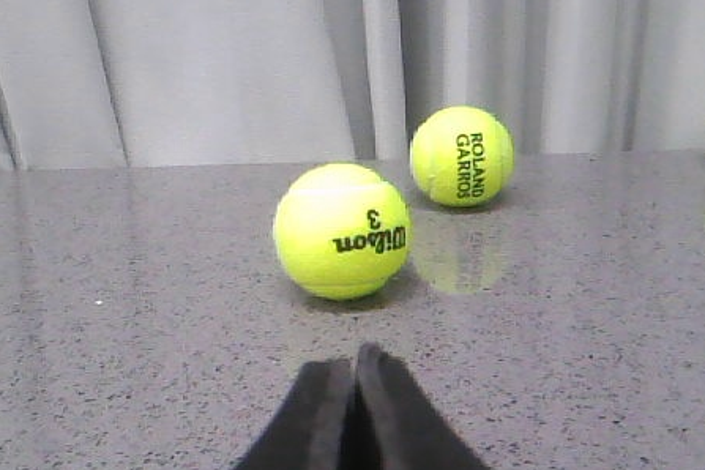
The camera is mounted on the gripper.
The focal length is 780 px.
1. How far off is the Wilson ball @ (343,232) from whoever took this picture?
about 35.0 cm
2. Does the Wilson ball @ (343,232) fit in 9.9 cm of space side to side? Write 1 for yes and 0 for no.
1
